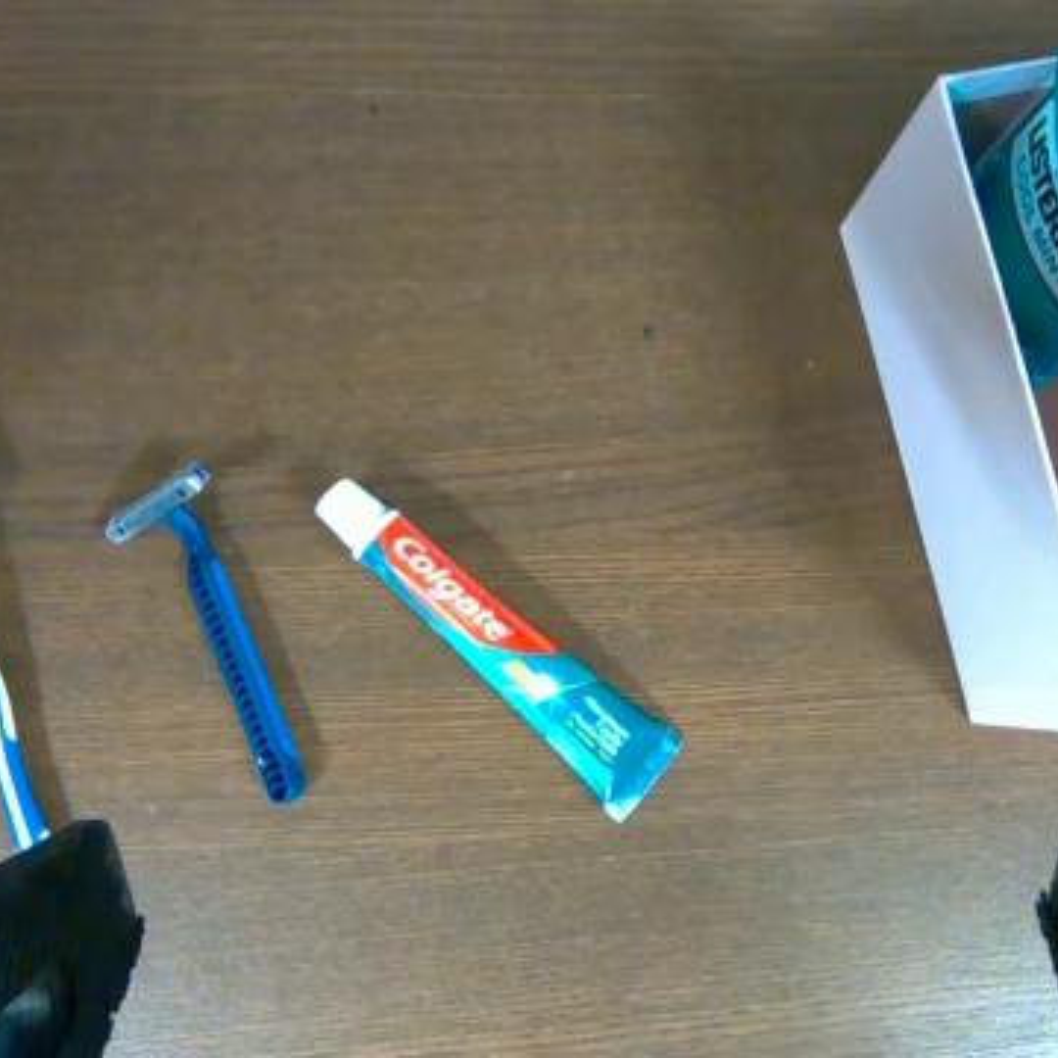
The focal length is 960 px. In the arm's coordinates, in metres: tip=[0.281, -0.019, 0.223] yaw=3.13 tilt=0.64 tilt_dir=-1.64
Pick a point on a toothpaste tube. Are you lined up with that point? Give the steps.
Toothpaste tube: pixel (606, 736)
Going straight down, the gripper lands at: (566, 759)
Offset right in the image ≈ 0.014 m
Offset up in the image ≈ 0.007 m
Image right, in the arm's axes = (cos(yaw), sin(yaw)) = (cos(3.13), sin(3.13)) = (-1.000, 0.012)
Image up, in the arm's axes = (-sin(yaw), cos(yaw)) = (-0.012, -1.000)
Move = offset right × image right + offset up × image up = 0.014 × (-1.000, 0.012) + 0.007 × (-0.012, -1.000) = (-0.014, -0.007) m
New position = tip + move = (0.281, -0.019) + (-0.014, -0.007) = (0.267, -0.026) m
Length of the move = √((-0.014)² + (-0.007)²) = 0.016 m
Lined up (within 0.02 m)? 0.016 < 0.02, so yes
